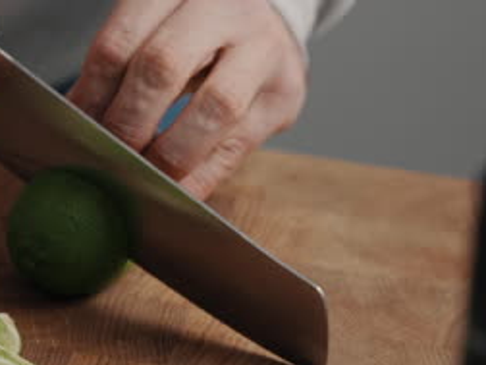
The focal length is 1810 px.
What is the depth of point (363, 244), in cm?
79.9
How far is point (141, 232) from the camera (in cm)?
73.3
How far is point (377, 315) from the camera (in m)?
0.750
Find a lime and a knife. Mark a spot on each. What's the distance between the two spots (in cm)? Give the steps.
Lime: at (66, 234), depth: about 71.2 cm
Knife: at (157, 217), depth: about 72.0 cm
Difference in the image plane: about 3.7 cm
Depth difference = 72.0 - 71.2 = 0.8 cm
Straight-line distance = sqrt(difference in the image plane^2 + depth difference^2) = sqrt(3.7^2 + 0.8^2) = 3.8 cm
